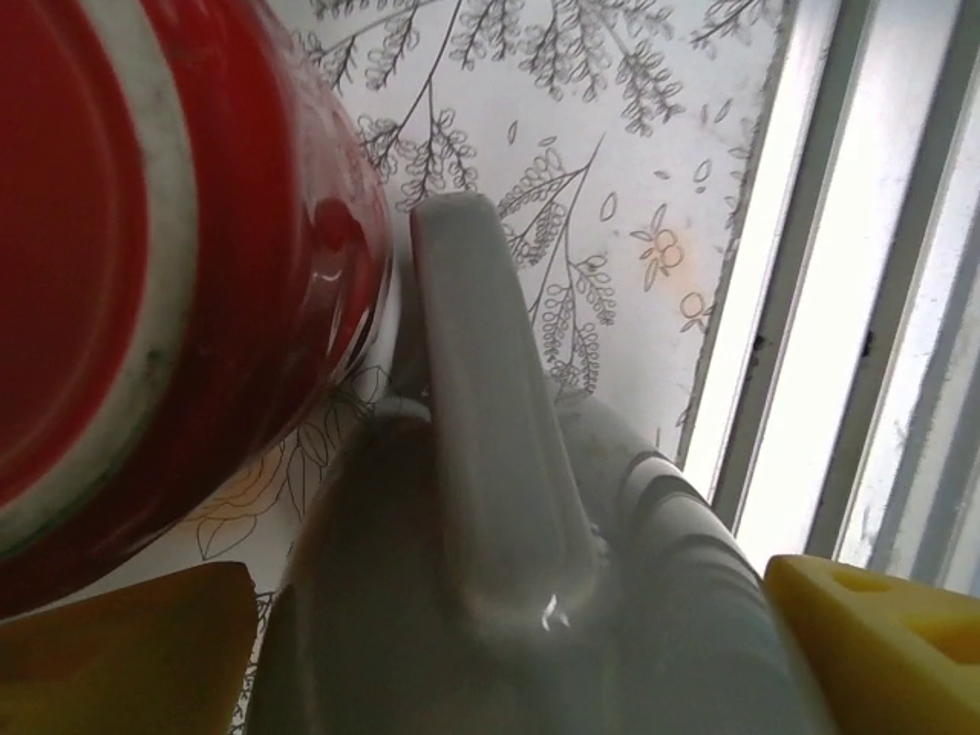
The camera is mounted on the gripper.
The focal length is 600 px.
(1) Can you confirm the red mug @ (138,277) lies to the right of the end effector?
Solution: Nope.
